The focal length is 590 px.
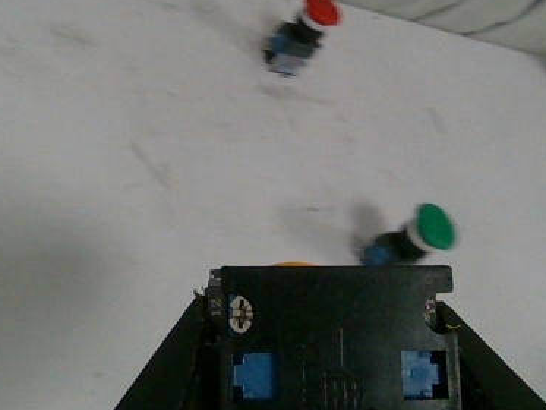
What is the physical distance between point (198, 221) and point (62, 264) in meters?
0.101

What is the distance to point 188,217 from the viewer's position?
40.1 centimetres

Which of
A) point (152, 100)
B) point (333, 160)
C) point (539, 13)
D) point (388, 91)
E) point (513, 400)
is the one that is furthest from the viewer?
point (539, 13)

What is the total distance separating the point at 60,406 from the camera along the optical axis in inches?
11.63

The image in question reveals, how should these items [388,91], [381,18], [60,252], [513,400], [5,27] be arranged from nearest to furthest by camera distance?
[513,400], [60,252], [5,27], [388,91], [381,18]

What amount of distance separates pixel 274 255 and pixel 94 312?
0.468ft

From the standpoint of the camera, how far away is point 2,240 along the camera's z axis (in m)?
0.321

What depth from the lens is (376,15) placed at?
2.328 feet

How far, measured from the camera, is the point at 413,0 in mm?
695

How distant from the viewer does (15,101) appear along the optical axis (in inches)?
14.53

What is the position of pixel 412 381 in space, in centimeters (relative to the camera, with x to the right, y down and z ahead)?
(1.9, 2.4, 8.2)

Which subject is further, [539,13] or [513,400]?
[539,13]

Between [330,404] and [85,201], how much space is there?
12.22 inches

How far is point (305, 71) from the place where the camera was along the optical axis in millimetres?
566

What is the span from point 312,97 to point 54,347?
1.109ft

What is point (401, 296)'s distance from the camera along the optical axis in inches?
3.28

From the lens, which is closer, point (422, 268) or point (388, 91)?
point (422, 268)

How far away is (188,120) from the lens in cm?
44.7

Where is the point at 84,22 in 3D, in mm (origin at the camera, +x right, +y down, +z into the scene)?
(-145, -140, 437)

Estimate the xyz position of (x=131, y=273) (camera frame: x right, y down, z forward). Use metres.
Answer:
(-0.086, 0.041, 0.355)

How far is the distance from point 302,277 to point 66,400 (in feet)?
0.845

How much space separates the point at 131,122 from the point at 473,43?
0.608 m

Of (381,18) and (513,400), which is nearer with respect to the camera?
(513,400)
